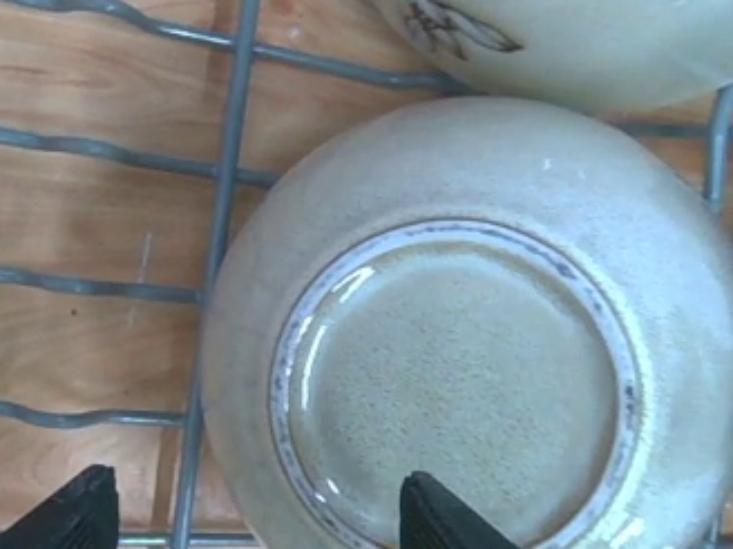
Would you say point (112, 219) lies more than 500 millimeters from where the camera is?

nope

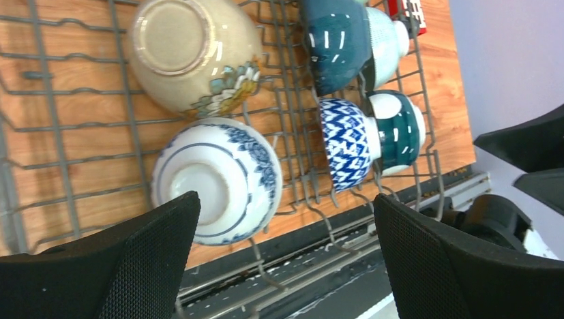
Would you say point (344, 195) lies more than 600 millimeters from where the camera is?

nope

